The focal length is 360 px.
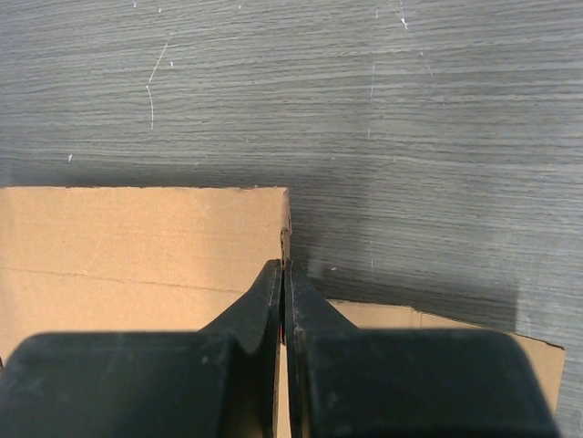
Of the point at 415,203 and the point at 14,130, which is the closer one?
the point at 415,203

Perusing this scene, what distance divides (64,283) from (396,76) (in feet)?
0.840

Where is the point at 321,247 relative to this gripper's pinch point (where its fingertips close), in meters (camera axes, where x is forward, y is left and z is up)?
(0.063, -0.023, 0.003)

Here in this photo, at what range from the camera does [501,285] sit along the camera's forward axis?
7.23 inches

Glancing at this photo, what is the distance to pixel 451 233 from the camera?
0.618 ft

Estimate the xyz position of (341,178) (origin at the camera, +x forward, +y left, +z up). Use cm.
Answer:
(20.4, -3.1, 2.5)

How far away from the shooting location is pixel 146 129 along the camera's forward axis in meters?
0.243

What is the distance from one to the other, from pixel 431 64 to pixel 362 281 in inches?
4.79

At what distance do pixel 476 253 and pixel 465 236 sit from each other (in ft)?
0.033

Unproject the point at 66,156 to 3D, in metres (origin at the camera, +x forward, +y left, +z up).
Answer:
(0.270, 0.167, 0.051)

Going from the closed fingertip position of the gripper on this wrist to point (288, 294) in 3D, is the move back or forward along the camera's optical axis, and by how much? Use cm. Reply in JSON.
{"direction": "back", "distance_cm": 4.4}

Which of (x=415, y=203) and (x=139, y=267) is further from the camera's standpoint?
(x=139, y=267)

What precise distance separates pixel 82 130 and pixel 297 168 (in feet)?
0.555

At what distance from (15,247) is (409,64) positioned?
0.299 metres

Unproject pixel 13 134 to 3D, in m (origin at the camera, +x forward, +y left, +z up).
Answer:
(0.286, 0.221, 0.072)

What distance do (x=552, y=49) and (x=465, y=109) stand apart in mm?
43

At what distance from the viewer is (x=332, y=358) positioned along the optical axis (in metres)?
0.033

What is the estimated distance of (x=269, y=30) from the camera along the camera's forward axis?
0.207 meters

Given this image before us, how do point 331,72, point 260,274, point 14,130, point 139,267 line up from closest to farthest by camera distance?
1. point 260,274
2. point 331,72
3. point 139,267
4. point 14,130

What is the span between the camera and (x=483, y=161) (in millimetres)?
179

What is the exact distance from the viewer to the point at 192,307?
8.45 inches

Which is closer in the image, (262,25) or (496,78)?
(496,78)

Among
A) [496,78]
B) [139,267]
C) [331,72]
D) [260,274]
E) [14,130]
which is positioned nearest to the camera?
[260,274]

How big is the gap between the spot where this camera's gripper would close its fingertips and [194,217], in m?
0.079

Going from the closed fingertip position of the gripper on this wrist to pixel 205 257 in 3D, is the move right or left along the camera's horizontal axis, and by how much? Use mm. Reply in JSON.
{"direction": "left", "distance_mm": 45}

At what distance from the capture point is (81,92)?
258 mm

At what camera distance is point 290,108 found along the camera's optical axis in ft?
0.685
